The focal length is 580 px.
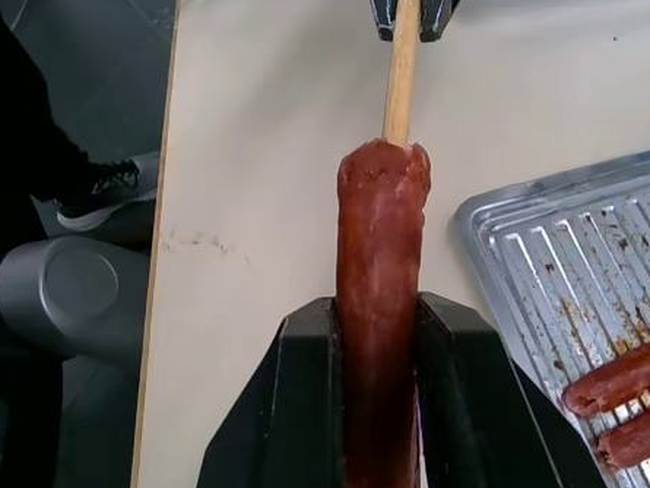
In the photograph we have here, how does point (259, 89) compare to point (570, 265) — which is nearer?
point (570, 265)

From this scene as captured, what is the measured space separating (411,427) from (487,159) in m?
0.235

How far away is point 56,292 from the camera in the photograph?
0.410 metres

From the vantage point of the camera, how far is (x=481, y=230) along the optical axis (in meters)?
0.275

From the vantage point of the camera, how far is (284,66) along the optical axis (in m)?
0.350

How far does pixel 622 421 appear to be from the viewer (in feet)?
0.744

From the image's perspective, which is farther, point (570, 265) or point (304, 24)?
point (304, 24)

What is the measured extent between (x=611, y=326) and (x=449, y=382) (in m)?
0.213

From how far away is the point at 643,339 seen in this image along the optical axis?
0.796 ft

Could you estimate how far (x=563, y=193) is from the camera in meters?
0.276

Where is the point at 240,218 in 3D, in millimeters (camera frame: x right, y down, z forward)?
(-44, -13, 305)

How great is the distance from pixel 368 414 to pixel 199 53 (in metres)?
0.324

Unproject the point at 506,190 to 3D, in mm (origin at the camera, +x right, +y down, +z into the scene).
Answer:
(88, -26, 278)

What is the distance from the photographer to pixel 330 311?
0.092 metres

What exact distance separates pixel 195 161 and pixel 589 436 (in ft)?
0.788

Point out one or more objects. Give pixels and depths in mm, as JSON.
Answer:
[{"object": "sausage", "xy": [381, 354], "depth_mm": 87}]

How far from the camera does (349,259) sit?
0.300 ft

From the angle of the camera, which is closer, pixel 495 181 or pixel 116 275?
pixel 495 181
